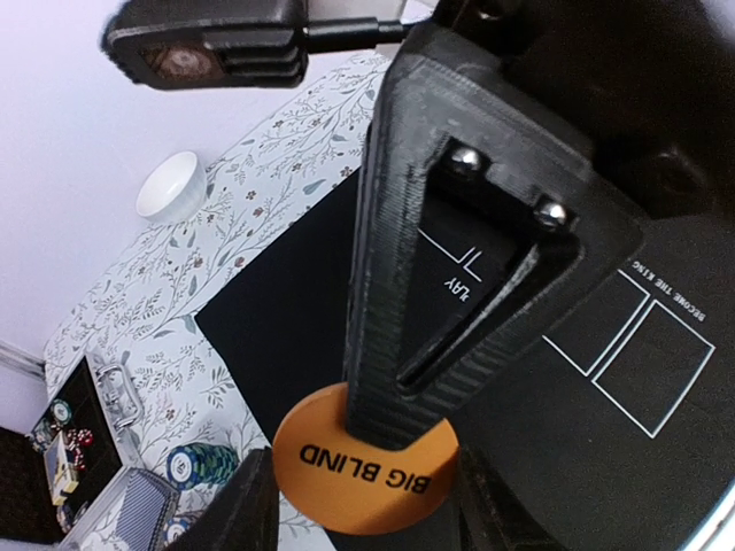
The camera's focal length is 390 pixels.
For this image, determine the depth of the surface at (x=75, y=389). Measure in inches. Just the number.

17.3

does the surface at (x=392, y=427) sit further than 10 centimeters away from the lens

no

